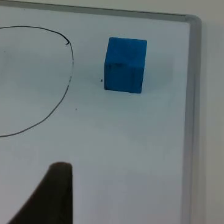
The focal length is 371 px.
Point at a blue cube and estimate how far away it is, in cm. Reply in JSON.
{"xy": [125, 65], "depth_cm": 44.1}
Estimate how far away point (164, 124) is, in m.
0.443
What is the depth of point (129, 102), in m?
0.469
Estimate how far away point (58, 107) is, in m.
0.470
